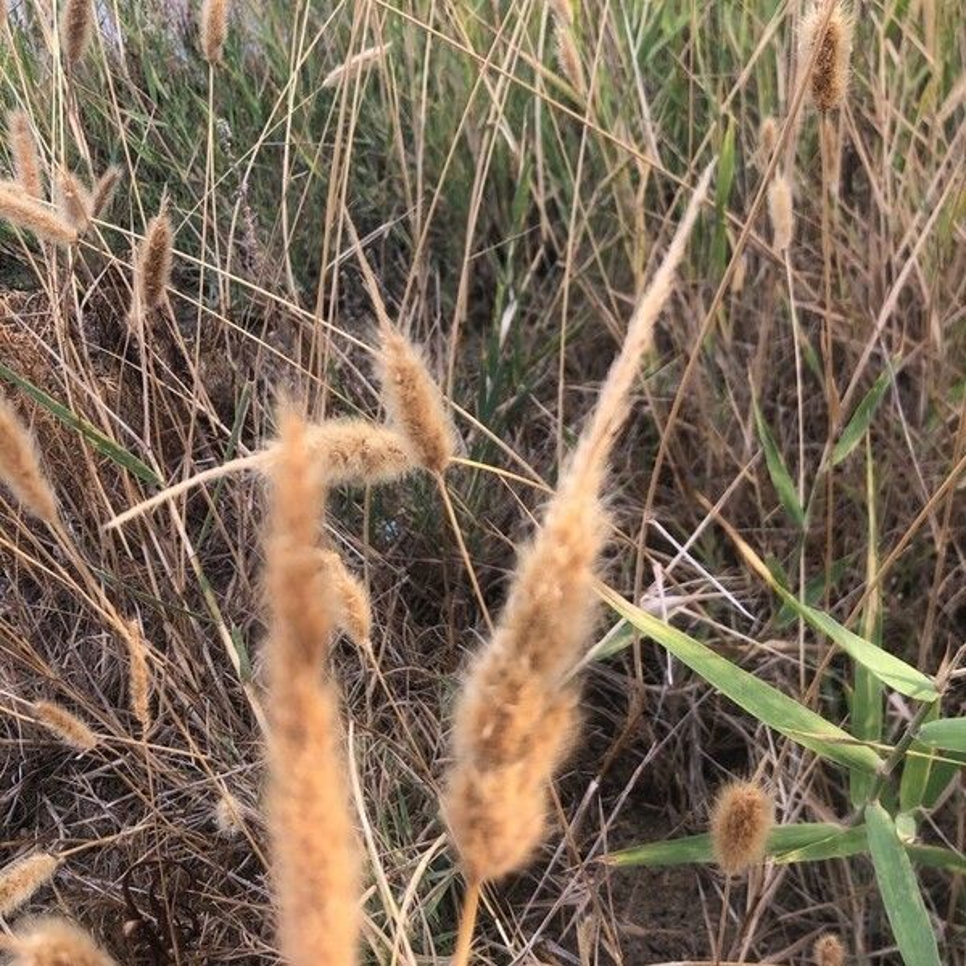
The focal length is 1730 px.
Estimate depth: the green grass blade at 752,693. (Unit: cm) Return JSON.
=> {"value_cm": 54.7}
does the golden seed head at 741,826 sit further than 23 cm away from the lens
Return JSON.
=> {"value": true}
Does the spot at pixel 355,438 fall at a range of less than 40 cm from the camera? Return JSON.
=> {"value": false}
